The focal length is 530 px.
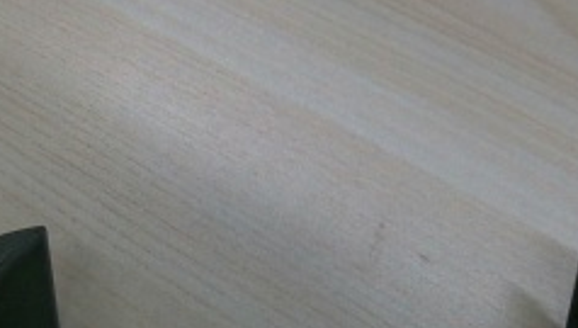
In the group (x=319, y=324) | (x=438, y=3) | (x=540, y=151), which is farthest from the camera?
(x=438, y=3)

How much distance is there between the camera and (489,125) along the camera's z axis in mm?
122

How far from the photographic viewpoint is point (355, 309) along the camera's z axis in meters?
0.098

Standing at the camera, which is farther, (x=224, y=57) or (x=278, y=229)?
(x=224, y=57)

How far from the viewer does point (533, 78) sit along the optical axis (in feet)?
0.427

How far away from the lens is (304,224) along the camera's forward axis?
107 mm

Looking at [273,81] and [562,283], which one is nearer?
[562,283]

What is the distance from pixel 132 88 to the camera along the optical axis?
0.405 feet

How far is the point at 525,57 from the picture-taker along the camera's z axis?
13.4 cm

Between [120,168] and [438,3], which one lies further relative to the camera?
[438,3]

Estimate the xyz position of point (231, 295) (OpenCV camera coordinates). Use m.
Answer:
(-0.011, 0.025, 0.098)

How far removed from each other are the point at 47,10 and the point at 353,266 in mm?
101

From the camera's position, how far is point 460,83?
0.421ft

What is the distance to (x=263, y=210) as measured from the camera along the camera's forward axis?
10.8 cm

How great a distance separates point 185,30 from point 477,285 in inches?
3.54

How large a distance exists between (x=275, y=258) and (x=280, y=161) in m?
0.023

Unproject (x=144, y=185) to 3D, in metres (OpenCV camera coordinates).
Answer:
(-0.031, 0.005, 0.110)

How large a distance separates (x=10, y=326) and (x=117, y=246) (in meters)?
0.035

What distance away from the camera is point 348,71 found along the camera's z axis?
129 mm

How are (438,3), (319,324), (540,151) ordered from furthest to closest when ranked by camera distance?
(438,3) → (540,151) → (319,324)

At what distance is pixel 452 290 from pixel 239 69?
6.9cm

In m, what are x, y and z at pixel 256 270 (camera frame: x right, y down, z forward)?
(-0.006, 0.021, 0.101)

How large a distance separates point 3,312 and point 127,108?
63 millimetres
